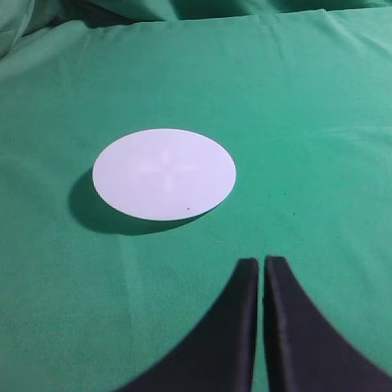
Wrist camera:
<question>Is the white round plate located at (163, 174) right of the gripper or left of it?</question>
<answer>Left</answer>
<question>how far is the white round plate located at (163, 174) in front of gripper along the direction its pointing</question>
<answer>~22.2 cm</answer>
